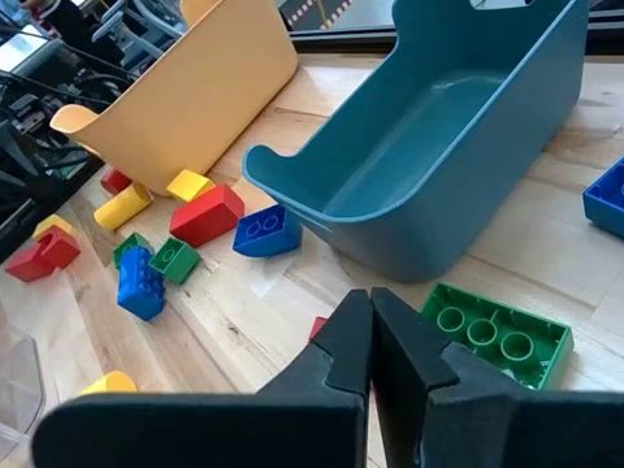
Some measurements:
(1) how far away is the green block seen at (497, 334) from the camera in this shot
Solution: 18.4 cm
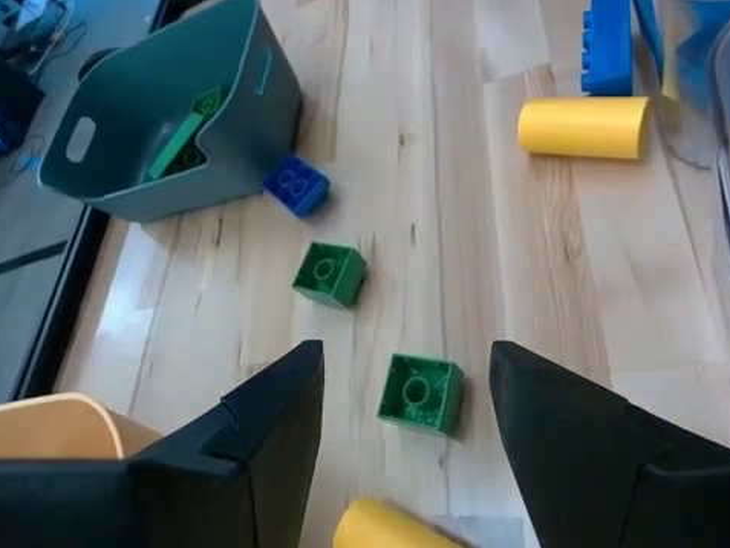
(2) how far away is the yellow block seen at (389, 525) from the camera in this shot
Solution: 20.6 cm
